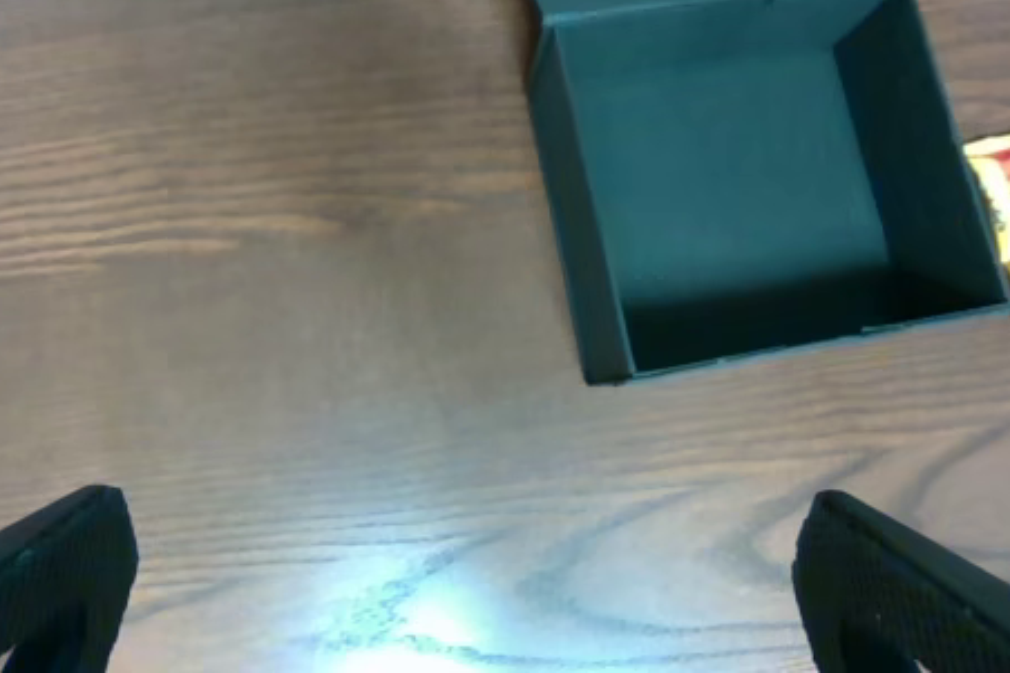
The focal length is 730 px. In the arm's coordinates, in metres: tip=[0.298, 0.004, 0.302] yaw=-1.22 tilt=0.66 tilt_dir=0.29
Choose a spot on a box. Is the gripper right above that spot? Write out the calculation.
Box: at (769, 217)
Going straight down, the gripper lands at: (427, 445)
Gap right in the picture ≈ 0.202 m
Gap up in the picture ≈ 0.135 m
Picture right, in the arm's axes = (cos(yaw), sin(yaw)) = (cos(-1.22), sin(-1.22)) = (0.344, -0.939)
Picture up, in the arm's axes = (-sin(yaw), cos(yaw)) = (0.939, 0.344)
Move = gap right · picture right + gap up · picture up = 0.202 · (0.344, -0.939) + 0.135 · (0.939, 0.344) = (0.196, -0.143) m
Goal = tip + move = (0.298, 0.004) + (0.196, -0.143) = (0.494, -0.139) m
Length of the move = √(0.196² + (-0.143)²) = 0.243 m
Lined up (within 0.02 m)? 0.243 ≥ 0.02, so no
